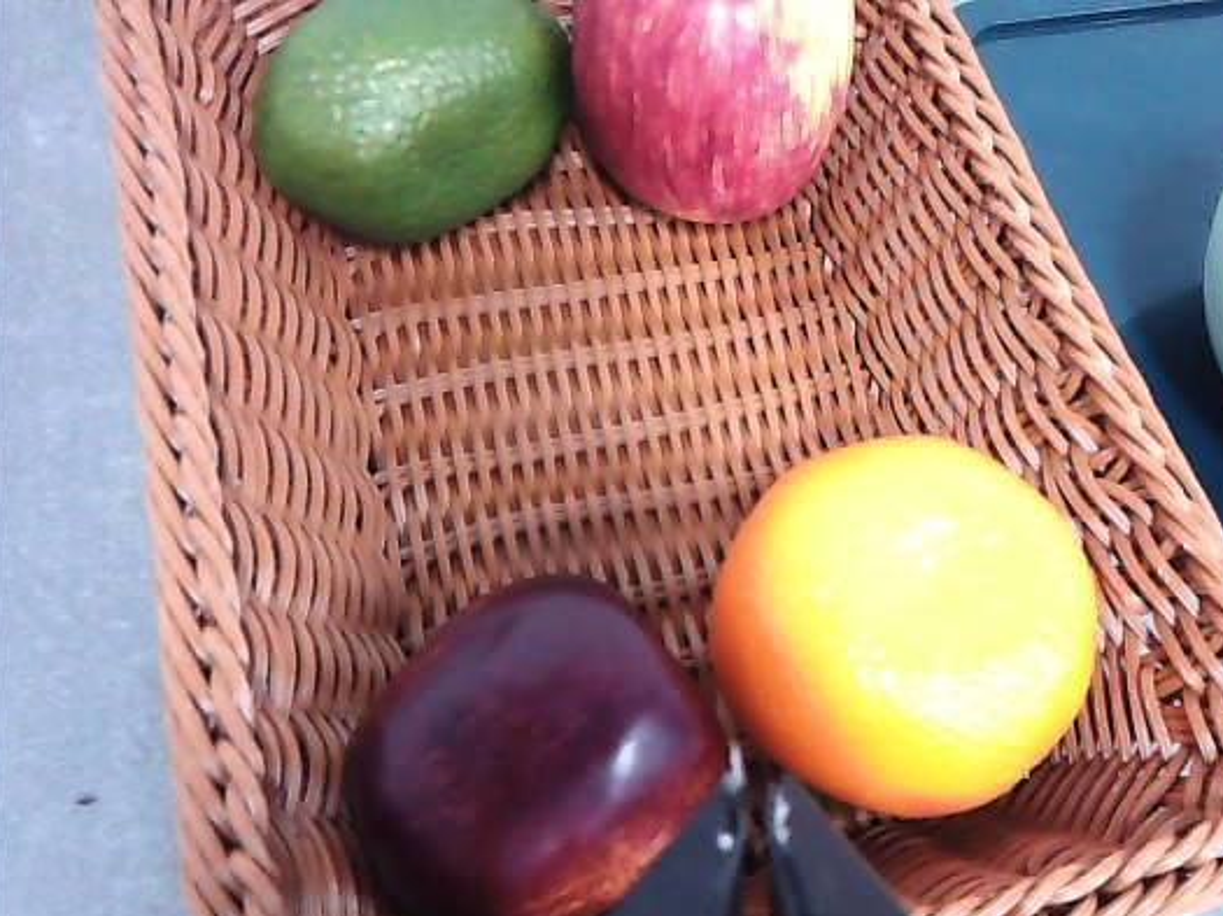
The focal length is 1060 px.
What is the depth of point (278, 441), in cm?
21.8
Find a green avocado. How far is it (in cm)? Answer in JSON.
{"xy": [411, 106], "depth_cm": 24.2}
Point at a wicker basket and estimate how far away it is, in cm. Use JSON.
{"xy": [576, 350], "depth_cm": 27.7}
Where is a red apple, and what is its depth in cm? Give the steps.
Position in the image: (707, 96)
Endpoints: (578, 111), (842, 111)
Size in pixels = 842 − 578 = 264 px
Physical size ≈ 6.6 cm
Depth = focal length × physical size / size in pixels = 1060 × 6.6 / 264 = 26.5 cm
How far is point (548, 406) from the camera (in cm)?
26.9
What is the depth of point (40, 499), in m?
0.25
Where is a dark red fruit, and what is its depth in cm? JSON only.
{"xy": [529, 758], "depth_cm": 17.4}
